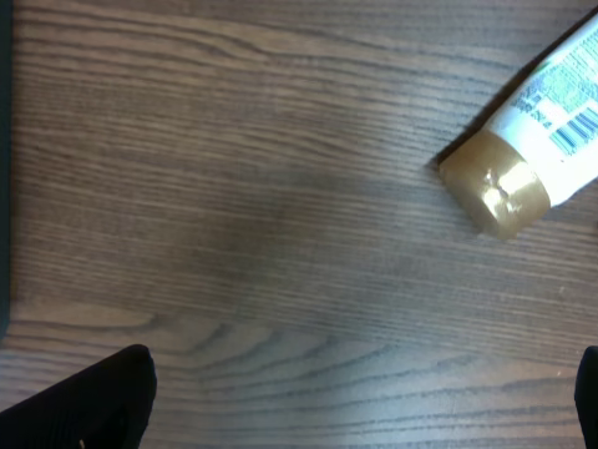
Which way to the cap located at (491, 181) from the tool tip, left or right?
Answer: right
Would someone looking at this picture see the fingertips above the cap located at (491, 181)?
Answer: no
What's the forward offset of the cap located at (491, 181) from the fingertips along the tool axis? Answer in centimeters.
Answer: 9.0
